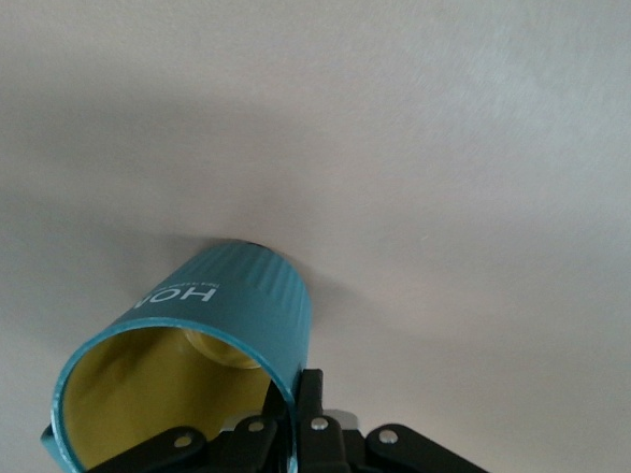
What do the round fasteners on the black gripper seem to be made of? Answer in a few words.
Silvery metal
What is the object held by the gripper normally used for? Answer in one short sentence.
It is normally used for holding drinks.
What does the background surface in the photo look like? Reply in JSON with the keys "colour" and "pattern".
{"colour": "light grey", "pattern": "plain"}
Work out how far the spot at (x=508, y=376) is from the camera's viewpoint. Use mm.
~244 millimetres
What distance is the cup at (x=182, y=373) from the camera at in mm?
~198 millimetres
